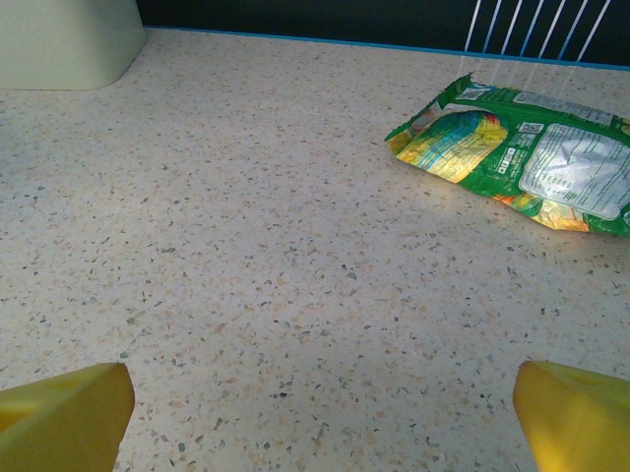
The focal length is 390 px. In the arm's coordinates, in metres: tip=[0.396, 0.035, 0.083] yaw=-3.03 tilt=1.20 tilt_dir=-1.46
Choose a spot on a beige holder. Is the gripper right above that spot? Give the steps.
Beige holder: at (59, 40)
Going straight down, the gripper lands at: (318, 458)
Error right in the image ≈ -0.201 m
Error up in the image ≈ 0.276 m
Image right, in the arm's axes = (cos(yaw), sin(yaw)) = (cos(-3.03), sin(-3.03)) = (-0.994, -0.111)
Image up, in the arm's axes = (-sin(yaw), cos(yaw)) = (0.111, -0.994)
Move = error right × image right + error up × image up = -0.201 × (-0.994, -0.111) + 0.276 × (0.111, -0.994) = (0.230, -0.252) m
New position = tip + move = (0.396, 0.035) + (0.230, -0.252) = (0.626, -0.217) m
Length of the move = √(0.230² + (-0.252)²) = 0.341 m
Lined up (within 0.02 m)? 0.341 ≥ 0.02, so no
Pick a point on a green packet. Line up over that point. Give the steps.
Green packet: at (532, 158)
Going straight down, the gripper lands at: (318, 458)
Error right in the image ≈ 0.121 m
Error up in the image ≈ 0.143 m
Image right, in the arm's axes = (cos(yaw), sin(yaw)) = (cos(-3.03), sin(-3.03)) = (-0.994, -0.111)
Image up, in the arm's axes = (-sin(yaw), cos(yaw)) = (0.111, -0.994)
Move = error right × image right + error up × image up = 0.121 × (-0.994, -0.111) + 0.143 × (0.111, -0.994) = (-0.104, -0.156) m
New position = tip + move = (0.396, 0.035) + (-0.104, -0.156) = (0.292, -0.121) m
Length of the move = √((-0.104)² + (-0.156)²) = 0.187 m
Lined up to begin with (within 0.02 m)? 0.187 ≥ 0.02, so no
